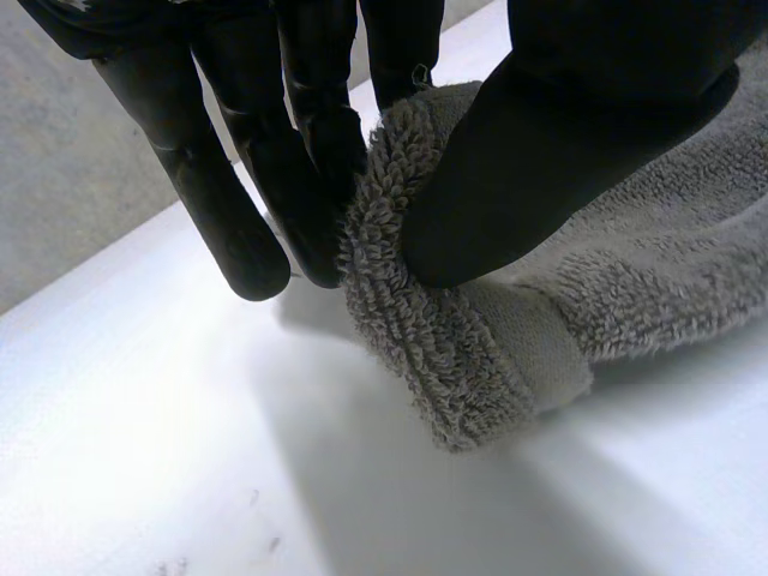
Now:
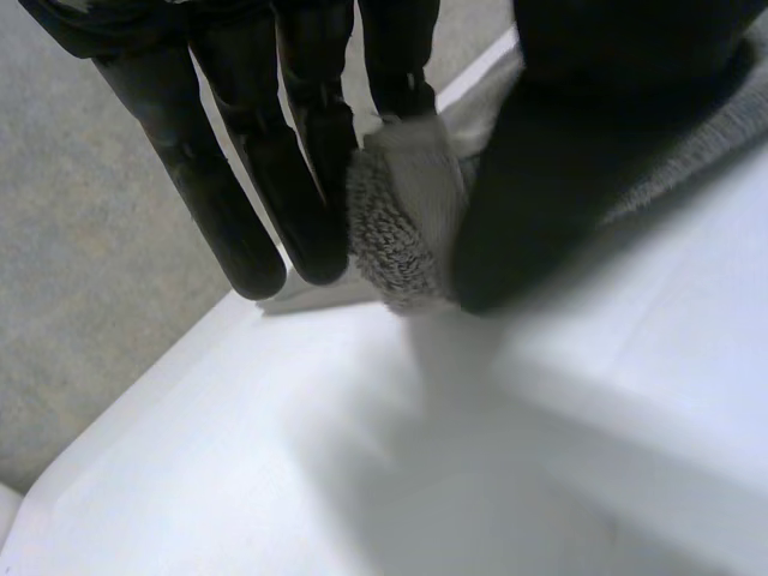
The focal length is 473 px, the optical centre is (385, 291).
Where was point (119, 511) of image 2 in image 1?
[10, 395]
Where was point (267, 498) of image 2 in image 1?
[111, 415]
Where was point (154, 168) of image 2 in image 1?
[100, 76]
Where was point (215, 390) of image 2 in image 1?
[115, 308]
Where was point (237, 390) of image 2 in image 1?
[129, 314]
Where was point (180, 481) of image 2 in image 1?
[61, 383]
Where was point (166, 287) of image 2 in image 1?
[100, 195]
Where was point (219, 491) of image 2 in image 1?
[84, 399]
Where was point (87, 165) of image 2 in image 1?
[29, 59]
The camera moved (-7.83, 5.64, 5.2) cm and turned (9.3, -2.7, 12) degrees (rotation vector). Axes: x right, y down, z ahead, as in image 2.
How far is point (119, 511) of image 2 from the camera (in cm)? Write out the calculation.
Same point in image 1: (10, 395)
Lens distortion: small
Without the rotation = (10, 395) rotated by (-9.3, 2.7, -12) degrees = (61, 551)
Parallax in x = 61 - 119 = -58 px
Pixels from centre = 61 - 385 = -324 px
Depth = (focal length · move right - pixels from centre · move ahead) / parallax = (473 · (-7.83) - (-324) · 5.2) / (-58) = (-3703.59 - (-1684.8)) / (-58) = -2018.79 / (-58) = 34.8 cm
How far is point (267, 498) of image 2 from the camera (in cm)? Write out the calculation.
Same point in image 1: (111, 415)
Lens distortion: small
Without the rotation = (111, 415) rotated by (-9.3, 2.7, -12) degrees = (164, 552)
Parallax in x = 164 - 267 = -103 px
Pixels from centre = 164 - 385 = -221 px
Depth = (focal length · move right - pixels from centre · move ahead) / parallax = (473 · (-7.83) - (-221) · 5.2) / (-103) = (-3703.59 - (-1149.2)) / (-103) = -2554.39 / (-103) = 24.8 cm
